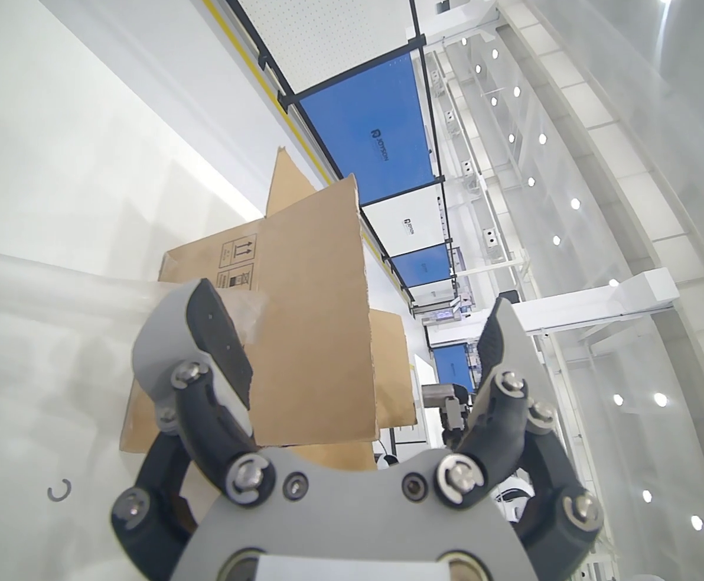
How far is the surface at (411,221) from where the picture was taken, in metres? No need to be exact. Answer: 3.7 meters
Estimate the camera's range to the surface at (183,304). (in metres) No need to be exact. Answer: 0.1 meters
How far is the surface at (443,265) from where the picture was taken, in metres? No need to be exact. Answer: 4.6 meters
